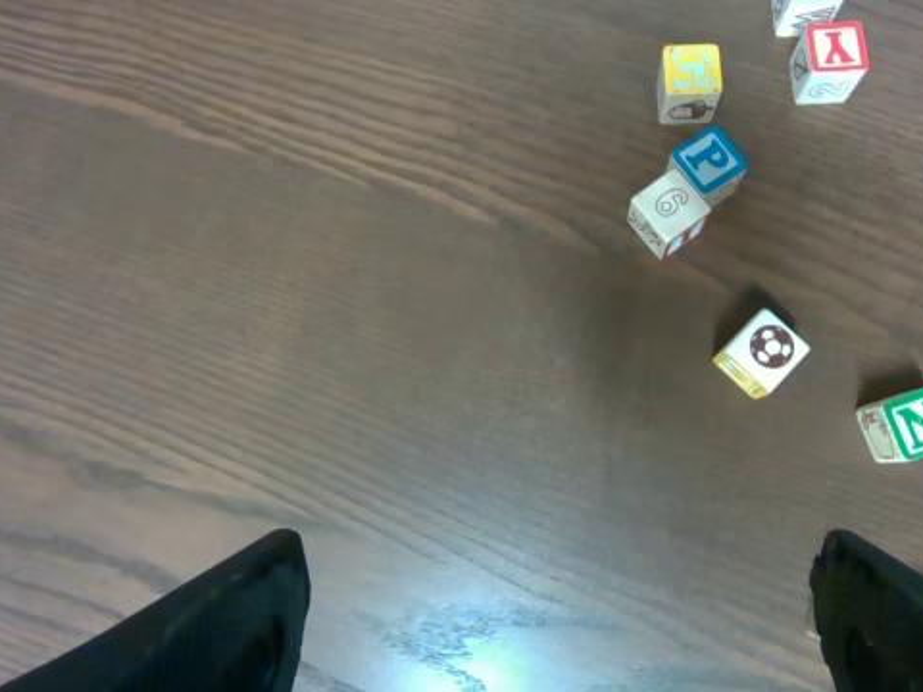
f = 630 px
**In a mirrored, selfie-style preview of this shot, which way from the blue-lettered cube at (710,162) is the green-lettered cube at (906,423): right or left?**
Left.

**If a printer prints this photo starting from its bottom edge, which of the green-lettered cube at (906,423) or the yellow-topped cube at (689,79) gets printed first?**
The green-lettered cube.

**Suppose a detector swapped the horizontal pixel positions of the yellow-topped cube at (689,79) and the green-lettered cube at (906,423), with x growing rightward. Would the x-value it gives the yellow-topped cube at (689,79) be too small or too large?**
Too large.

**For the quickest grab of the blue-lettered cube at (710,162), should the gripper parked at the left or right edge of the picture be used?**
Right.

**If this picture were rotated 90 degrees counterclockwise, which of the yellow-topped cube at (689,79) or the green-lettered cube at (906,423) would be further left?**
The yellow-topped cube.

